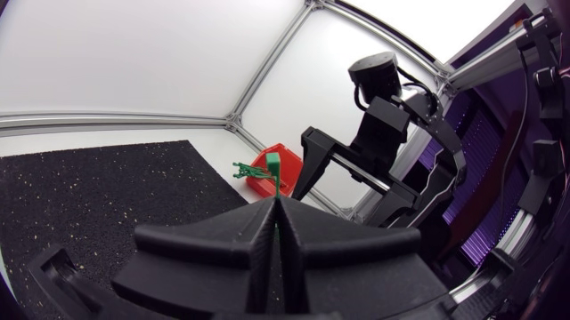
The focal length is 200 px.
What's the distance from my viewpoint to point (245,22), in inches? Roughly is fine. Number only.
25
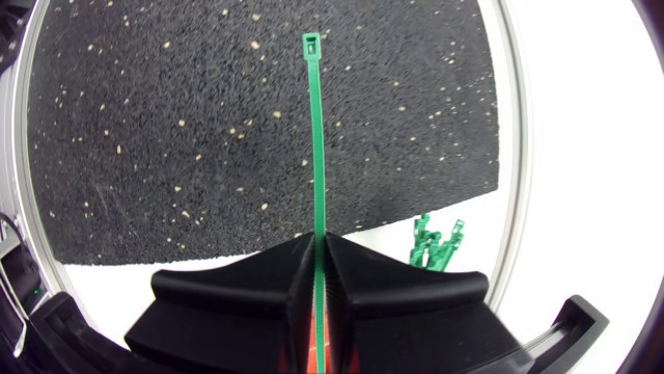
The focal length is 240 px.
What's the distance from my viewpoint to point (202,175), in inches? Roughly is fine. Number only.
6
